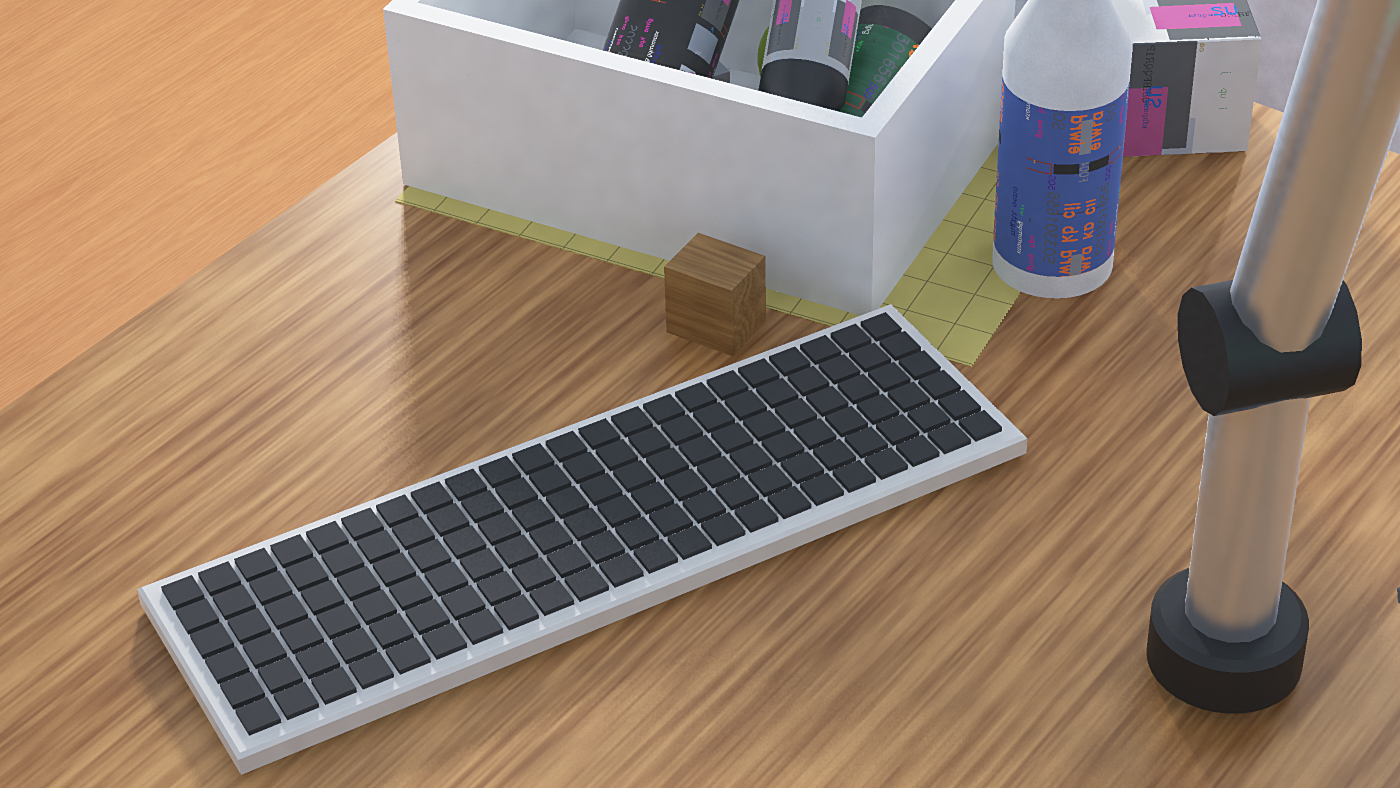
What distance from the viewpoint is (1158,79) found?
1592 millimetres

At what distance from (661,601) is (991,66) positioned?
1.376 feet

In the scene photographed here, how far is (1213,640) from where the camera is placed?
1.273 m

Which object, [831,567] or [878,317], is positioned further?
[878,317]

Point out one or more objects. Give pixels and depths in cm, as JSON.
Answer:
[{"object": "block", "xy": [715, 294], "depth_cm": 147.4}, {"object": "bottle", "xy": [810, 51], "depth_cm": 149.9}]

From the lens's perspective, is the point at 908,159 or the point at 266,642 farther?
the point at 908,159

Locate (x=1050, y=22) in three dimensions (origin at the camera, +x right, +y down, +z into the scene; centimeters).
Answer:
(18.1, -19.2, 143.0)

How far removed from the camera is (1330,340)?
1.160 m

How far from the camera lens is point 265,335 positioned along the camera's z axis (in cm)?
151.8

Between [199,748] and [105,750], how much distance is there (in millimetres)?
44

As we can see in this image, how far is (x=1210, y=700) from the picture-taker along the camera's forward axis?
1.277 metres

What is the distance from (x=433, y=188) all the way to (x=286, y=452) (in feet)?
0.772

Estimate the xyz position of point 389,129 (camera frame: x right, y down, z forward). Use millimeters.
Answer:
(-347, -296, 3098)

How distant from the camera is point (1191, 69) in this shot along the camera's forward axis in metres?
1.589

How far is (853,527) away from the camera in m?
1.389

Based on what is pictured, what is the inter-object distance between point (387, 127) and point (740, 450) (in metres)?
1.762

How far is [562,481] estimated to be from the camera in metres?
1.394

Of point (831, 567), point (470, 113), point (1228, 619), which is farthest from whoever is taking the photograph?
point (470, 113)
